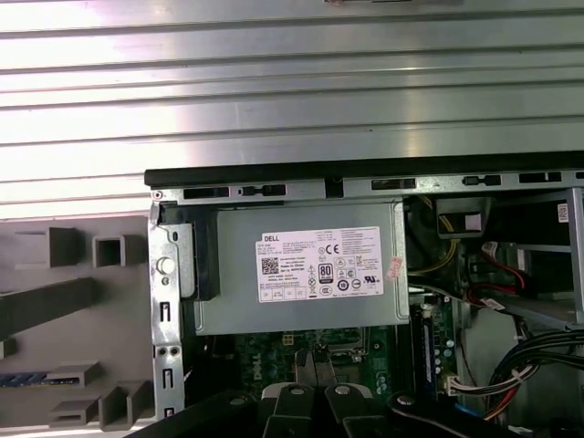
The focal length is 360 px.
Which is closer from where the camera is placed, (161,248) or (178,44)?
(161,248)

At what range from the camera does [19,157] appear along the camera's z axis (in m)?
0.380

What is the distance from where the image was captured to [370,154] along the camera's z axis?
38.9cm

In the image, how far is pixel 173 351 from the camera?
0.206 metres

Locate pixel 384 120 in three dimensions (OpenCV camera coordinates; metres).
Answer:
(0.100, -0.111, 0.391)

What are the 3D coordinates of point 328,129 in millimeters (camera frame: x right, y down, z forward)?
(39, -102, 389)

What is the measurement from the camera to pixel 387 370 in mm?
362

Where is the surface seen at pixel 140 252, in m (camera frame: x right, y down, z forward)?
(-0.155, 0.029, 0.368)

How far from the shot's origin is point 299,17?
1.287 ft

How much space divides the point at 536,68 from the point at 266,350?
422mm

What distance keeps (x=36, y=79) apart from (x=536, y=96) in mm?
545

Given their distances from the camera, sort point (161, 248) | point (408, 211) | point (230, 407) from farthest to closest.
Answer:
point (408, 211)
point (161, 248)
point (230, 407)

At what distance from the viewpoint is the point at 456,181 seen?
21.8 centimetres

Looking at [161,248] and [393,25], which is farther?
[393,25]

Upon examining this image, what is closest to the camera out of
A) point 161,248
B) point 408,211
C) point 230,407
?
point 230,407

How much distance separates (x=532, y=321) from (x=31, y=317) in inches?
16.70

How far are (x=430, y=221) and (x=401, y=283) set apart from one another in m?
0.177

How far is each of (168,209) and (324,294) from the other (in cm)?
10.7

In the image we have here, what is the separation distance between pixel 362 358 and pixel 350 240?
0.618 feet

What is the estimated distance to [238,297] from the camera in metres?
0.222

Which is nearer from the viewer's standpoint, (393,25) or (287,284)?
(287,284)

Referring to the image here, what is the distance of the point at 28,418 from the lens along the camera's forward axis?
0.364 meters

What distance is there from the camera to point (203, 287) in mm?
212
